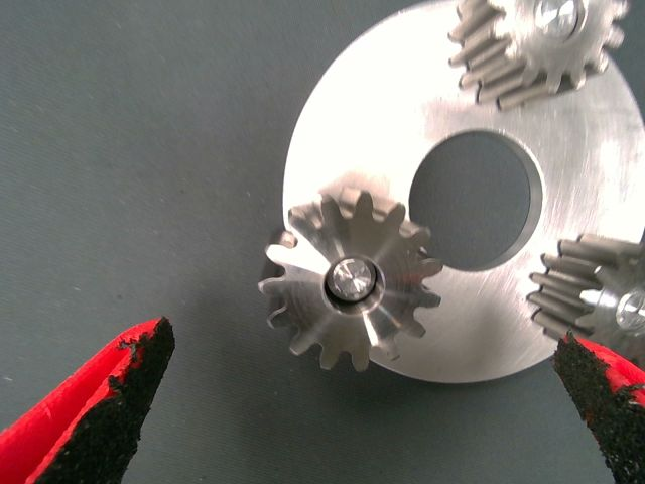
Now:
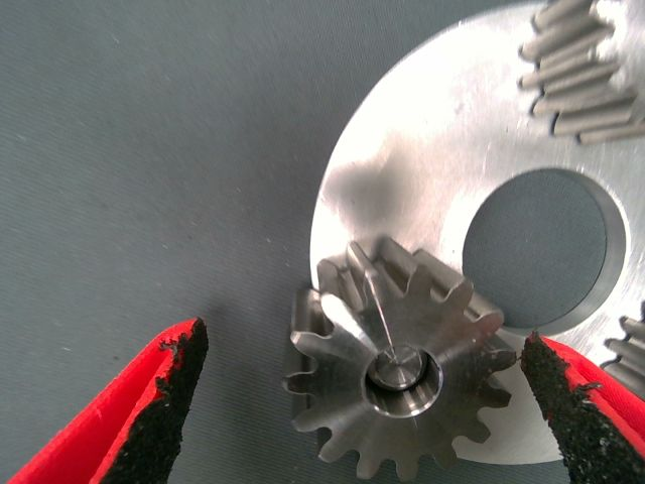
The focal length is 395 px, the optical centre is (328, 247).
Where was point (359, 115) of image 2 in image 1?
[320, 87]
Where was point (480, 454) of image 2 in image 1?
[432, 375]
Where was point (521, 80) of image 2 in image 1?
[450, 58]
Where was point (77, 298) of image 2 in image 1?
[86, 245]
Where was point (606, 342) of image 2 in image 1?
[530, 275]
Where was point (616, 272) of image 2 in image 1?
[536, 217]
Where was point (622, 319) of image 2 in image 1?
[542, 255]
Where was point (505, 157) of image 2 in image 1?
[440, 121]
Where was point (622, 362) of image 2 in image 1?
[544, 291]
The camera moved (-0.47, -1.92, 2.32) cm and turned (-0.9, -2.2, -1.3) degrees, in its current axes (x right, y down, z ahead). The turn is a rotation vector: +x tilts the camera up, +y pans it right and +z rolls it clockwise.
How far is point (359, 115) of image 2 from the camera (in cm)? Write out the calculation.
Same point in image 1: (320, 87)
Lens distortion: small
Corrected for the turn = (320, 87) rotated by (0.9, 2.2, 1.3) degrees = (339, 80)
Disparity in y = 80 - 115 = -35 px
Pixels from centre = 80 - 247 = -167 px
Depth = (focal length × move down - pixels from centre × move ahead) / disparity = (395 × (-1.92) - (-167) × 2.32) / (-35) = (-758.4 - (-387.44)) / (-35) = -370.96 / (-35) = 10.6 cm
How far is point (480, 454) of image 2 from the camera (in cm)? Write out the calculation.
Same point in image 1: (432, 375)
Lens distortion: small
Corrected for the turn = (432, 375) rotated by (0.9, 2.2, 1.3) degrees = (445, 372)
Disparity in y = 372 - 454 = -82 px
Pixels from centre = 372 - 247 = 125 px
Depth = (focal length × move down - pixels from centre × move ahead) / disparity = (395 × (-1.92) - 125 × 2.32) / (-82) = (-758.4 - 290) / (-82) = -1048.4 / (-82) = 12.8 cm
